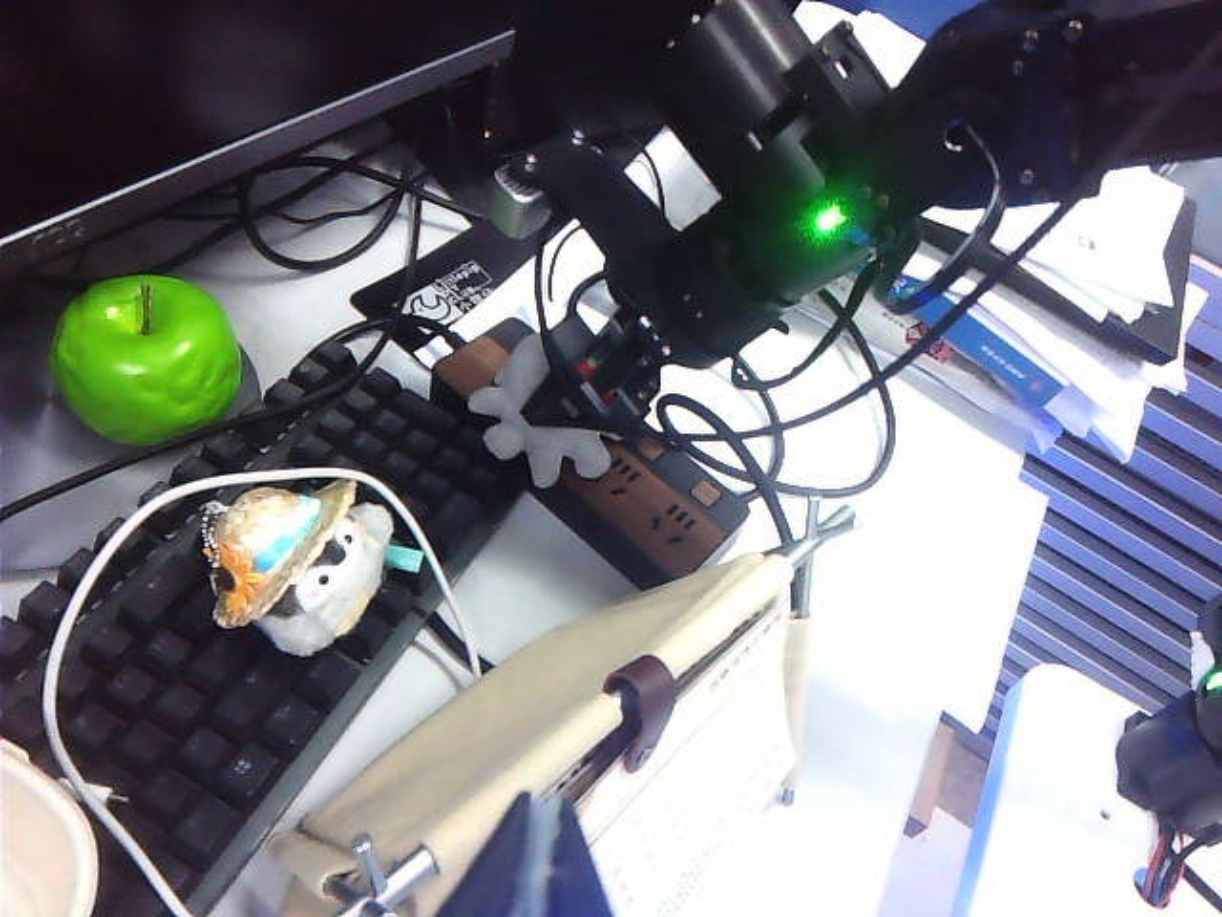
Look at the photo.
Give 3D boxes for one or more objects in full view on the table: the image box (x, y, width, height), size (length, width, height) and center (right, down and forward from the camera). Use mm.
- green apple: [50, 275, 191, 170]; [74, 63, 84]; [-224, -34, 435] mm

